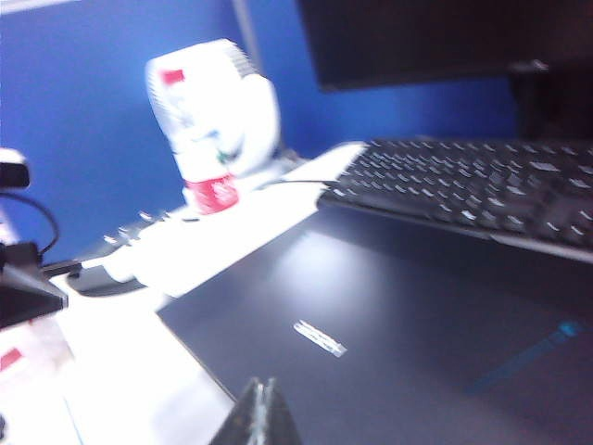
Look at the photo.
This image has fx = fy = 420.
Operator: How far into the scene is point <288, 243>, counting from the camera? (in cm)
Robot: 46.1 cm.
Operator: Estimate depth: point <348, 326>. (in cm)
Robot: The camera is 31.7 cm from point <348, 326>.
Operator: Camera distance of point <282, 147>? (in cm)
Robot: Maybe 102.6 cm.
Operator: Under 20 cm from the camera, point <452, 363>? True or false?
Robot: False
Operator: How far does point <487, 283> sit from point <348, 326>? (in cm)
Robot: That's roughly 10.9 cm.
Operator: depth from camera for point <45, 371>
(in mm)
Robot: About 496 mm from the camera.
